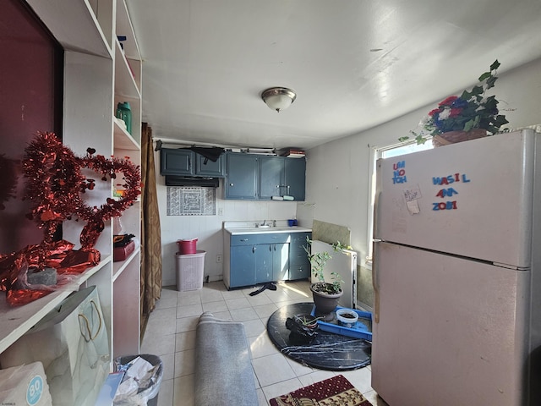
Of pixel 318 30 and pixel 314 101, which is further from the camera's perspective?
pixel 314 101

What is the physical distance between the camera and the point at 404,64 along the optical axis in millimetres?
1457

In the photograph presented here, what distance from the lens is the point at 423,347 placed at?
122 centimetres

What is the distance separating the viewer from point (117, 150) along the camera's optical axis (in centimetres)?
156

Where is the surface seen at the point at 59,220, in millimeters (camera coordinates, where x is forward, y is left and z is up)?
(672, 637, -52)

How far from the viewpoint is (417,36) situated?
1.21 metres

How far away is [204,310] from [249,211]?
176 cm

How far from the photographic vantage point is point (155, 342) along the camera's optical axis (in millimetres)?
2107

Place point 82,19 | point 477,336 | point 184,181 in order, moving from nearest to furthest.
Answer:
point 82,19, point 477,336, point 184,181

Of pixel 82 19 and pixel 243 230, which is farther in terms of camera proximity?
pixel 243 230

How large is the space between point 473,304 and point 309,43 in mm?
1574

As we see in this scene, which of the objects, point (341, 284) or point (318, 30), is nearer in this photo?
point (318, 30)

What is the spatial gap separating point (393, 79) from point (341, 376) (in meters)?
2.30

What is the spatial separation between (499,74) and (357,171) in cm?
150

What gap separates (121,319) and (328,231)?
2718mm

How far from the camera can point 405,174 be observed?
133 cm

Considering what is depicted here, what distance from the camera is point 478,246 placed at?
1002mm

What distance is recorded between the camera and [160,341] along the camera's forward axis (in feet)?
6.96

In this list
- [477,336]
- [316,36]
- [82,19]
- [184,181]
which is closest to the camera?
[82,19]

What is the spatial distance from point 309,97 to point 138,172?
5.16 ft

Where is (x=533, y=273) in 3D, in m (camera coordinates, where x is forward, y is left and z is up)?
(0.91, -1.08, -0.29)

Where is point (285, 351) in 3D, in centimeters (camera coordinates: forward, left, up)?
(200, -13, -133)

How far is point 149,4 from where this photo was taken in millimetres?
1044
